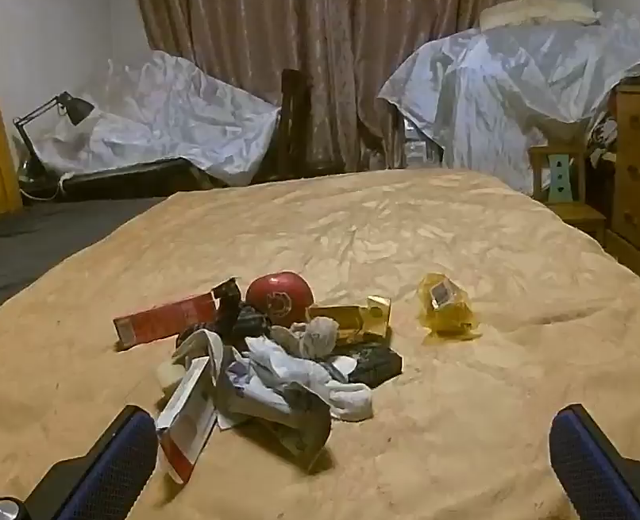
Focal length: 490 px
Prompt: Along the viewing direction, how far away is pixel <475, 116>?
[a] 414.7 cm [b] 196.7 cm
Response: b

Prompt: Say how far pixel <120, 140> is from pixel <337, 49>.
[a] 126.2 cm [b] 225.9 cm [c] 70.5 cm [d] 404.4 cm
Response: a

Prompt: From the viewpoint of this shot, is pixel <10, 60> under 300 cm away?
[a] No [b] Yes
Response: b

